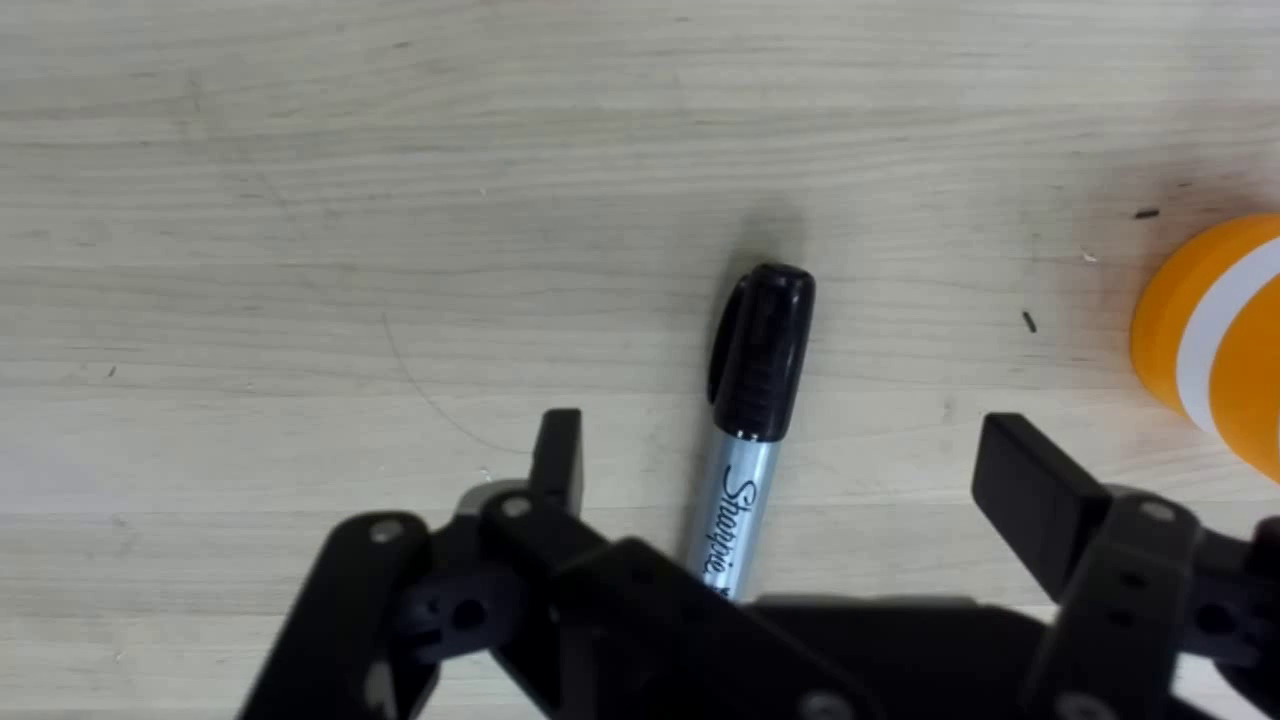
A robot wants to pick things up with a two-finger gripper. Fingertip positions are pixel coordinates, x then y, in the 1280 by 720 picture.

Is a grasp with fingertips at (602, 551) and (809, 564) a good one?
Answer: No

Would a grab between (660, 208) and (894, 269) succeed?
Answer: No

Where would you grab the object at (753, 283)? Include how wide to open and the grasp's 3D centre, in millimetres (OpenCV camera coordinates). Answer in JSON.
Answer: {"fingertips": [[667, 413], [812, 430]], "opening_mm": 46, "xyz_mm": [30, 19, 231]}

